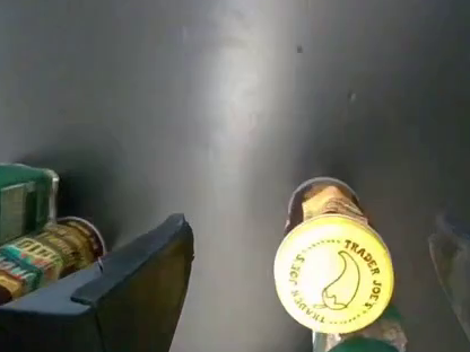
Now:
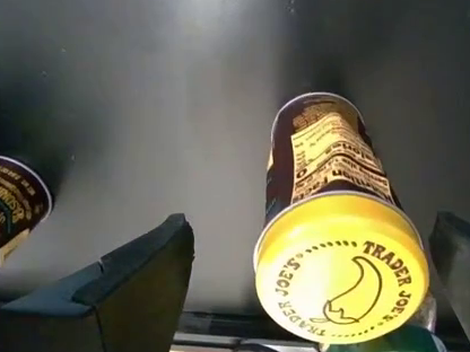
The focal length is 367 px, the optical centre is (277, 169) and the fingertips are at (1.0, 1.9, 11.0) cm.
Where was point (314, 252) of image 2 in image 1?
[313, 248]
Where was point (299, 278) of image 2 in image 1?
[304, 269]
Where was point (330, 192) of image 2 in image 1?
[325, 215]
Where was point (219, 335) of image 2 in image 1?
out of view
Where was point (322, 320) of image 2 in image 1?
[321, 307]
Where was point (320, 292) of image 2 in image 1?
[318, 281]
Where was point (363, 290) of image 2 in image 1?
[347, 278]
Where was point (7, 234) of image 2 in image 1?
[73, 273]
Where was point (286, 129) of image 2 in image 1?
[299, 200]
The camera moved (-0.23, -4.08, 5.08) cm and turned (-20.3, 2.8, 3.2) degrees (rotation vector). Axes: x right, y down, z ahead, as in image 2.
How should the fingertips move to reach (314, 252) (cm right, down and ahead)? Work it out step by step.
Match in image 1: (313, 248)
Lens distortion: small
Corrected for the turn = (313, 248) rotated by (20.3, -2.8, -3.2) degrees = (295, 115)
Shift in y = 115 − 252 = -137 px
Pixels from centre = 115 − 169 = -54 px
Depth = (focal length × move down − pixels from centre × move ahead) ÷ shift = (367 × (-4.08) − (-54) × 5.08) ÷ (-137) = (-1497.36 − (-274.32)) ÷ (-137) = -1223.04 ÷ (-137) = 8.9 cm
Right of the camera = (x − centre x) × depth ÷ focal length = (314 − 277) × 8.9 ÷ 367 = 0.9 cm
Down from the camera = (y − centre y) × depth ÷ focal length = (252 − 169) × 8.9 ÷ 367 = 2.0 cm
From the fingertips = (right, down, depth) − fingertips = (0.9, 2.0, 8.9) − (1.0, 1.9, 11.0) = (-0.1, 0.1, -2.1) cm
Between the fingers? yes
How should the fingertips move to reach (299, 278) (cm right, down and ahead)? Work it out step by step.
Match in image 1: (304, 269)
Lens distortion: small
Corrected for the turn = (304, 269) rotated by (20.3, -2.8, -3.2) degrees = (287, 135)
Shift in y = 135 − 278 = -143 px
Pixels from centre = 135 − 169 = -34 px
Depth = (focal length × move down − pixels from centre × move ahead) ÷ shift = (367 × (-4.08) − (-34) × 5.08) ÷ (-143) = (-1497.36 − (-172.72)) ÷ (-143) = -1324.64 ÷ (-143) = 9.3 cm
Right of the camera = (x − centre x) × depth ÷ focal length = (299 − 277) × 9.3 ÷ 367 = 0.6 cm
Down from the camera = (y − centre y) × depth ÷ focal length = (278 − 169) × 9.3 ÷ 367 = 2.8 cm
From the fingertips = (right, down, depth) − fingertips = (0.6, 2.8, 9.3) − (1.0, 1.9, 11.0) = (-0.4, 0.9, -1.7) cm
Between the fingers? yes
